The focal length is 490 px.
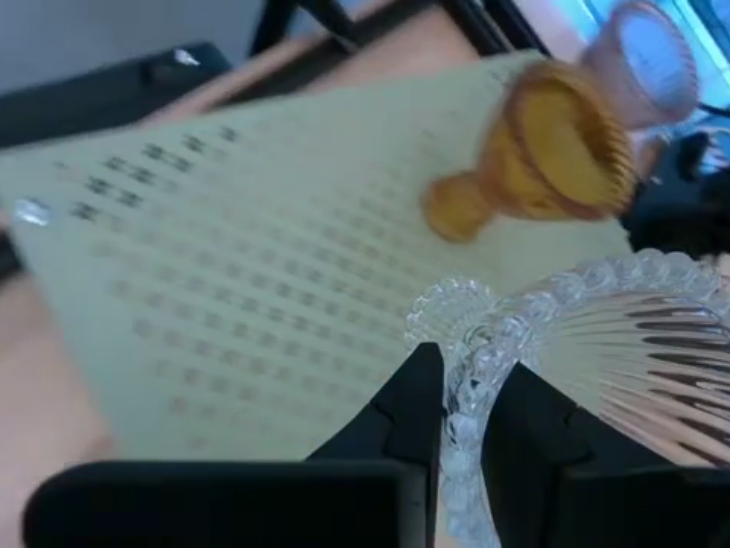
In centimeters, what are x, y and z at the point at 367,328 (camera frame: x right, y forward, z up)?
(0.2, 22.8, -2.5)

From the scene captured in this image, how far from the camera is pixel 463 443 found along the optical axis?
0.081 m

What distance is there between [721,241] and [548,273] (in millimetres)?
307

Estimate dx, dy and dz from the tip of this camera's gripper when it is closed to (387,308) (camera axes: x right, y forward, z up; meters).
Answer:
(-0.009, 0.126, 0.004)

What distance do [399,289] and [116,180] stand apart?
5.00 inches

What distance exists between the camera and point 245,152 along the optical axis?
0.220 meters

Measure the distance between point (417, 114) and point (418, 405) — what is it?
223 millimetres

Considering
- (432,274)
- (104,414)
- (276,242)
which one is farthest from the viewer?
(432,274)

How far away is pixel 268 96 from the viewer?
0.377 m

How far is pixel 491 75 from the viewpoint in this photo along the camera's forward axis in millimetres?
303

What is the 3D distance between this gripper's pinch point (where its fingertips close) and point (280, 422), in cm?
11.5

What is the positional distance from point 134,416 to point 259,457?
48 mm

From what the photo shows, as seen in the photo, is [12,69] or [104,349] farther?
[12,69]

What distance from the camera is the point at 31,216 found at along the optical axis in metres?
0.181

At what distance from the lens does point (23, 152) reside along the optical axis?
18.4 centimetres

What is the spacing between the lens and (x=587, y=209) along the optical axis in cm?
18.2

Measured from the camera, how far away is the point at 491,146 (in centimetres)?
20.2

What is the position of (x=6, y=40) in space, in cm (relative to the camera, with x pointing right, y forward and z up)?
(-76.2, 112.3, 49.9)

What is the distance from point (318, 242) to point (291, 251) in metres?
0.014

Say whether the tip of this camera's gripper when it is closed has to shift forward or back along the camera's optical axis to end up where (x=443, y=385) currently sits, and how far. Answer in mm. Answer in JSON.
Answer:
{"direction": "back", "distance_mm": 26}

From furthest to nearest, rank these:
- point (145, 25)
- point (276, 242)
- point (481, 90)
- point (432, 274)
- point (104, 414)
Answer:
point (145, 25) > point (481, 90) > point (432, 274) > point (276, 242) > point (104, 414)

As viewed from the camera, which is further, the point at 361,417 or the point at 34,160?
the point at 34,160

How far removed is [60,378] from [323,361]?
0.565ft

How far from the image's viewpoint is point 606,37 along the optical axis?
9.61 inches

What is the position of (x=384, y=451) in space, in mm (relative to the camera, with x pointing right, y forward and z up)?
(2, 61, -22)

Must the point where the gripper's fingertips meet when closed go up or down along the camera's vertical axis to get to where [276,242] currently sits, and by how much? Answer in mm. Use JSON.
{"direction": "up", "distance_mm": 34}

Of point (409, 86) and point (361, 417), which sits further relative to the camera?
point (409, 86)
